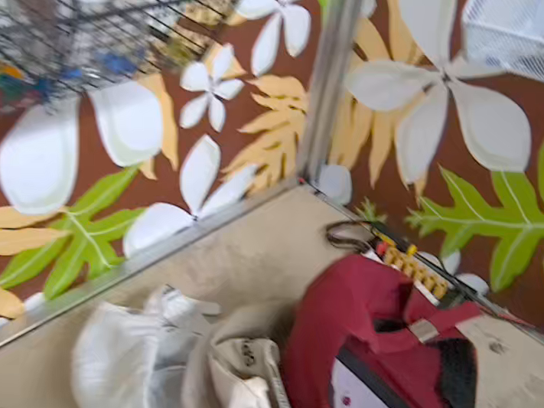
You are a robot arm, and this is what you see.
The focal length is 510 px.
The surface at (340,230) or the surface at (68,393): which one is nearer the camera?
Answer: It looks like the surface at (68,393) is nearer.
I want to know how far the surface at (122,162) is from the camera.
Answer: Maybe 55.7 cm.
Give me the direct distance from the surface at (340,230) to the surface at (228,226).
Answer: roughly 14.9 cm
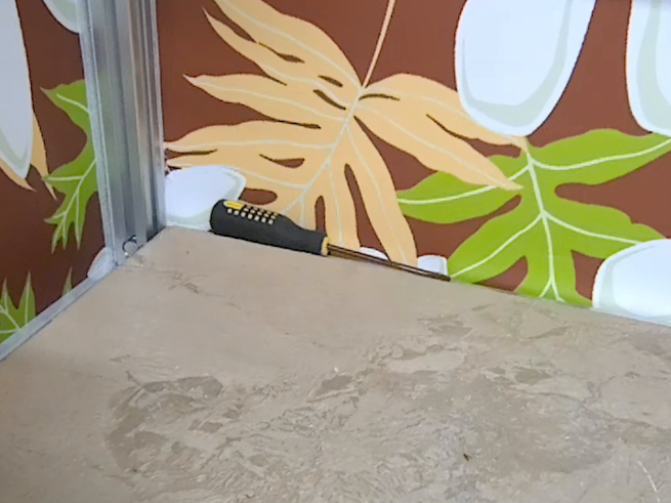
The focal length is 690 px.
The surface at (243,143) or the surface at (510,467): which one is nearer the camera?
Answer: It looks like the surface at (510,467) is nearer.
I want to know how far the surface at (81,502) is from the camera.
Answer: Maybe 28.1 cm.
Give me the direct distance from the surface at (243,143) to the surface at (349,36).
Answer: roughly 11.1 cm
